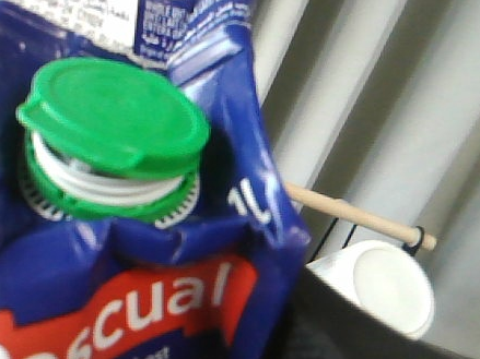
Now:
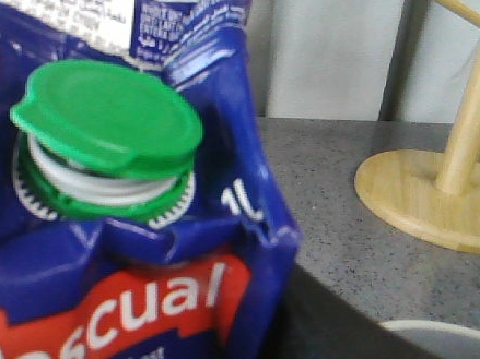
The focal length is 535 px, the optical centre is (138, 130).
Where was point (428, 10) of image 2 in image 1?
out of view
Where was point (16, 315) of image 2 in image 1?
on the gripper
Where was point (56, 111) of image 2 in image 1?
moved
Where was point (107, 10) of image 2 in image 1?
moved
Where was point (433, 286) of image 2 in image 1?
out of view
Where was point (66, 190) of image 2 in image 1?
moved
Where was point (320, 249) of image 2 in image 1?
out of view
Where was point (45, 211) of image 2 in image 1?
moved
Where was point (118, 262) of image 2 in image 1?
on the gripper
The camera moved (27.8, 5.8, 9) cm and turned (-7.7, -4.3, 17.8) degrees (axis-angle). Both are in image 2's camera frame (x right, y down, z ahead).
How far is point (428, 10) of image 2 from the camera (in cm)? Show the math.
Match in image 1: out of view, so can't triangulate
Depth ≈ 48.6 cm
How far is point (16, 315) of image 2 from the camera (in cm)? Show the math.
Match in image 1: it moves with the camera, so can't triangulate
Depth ≈ 6.5 cm
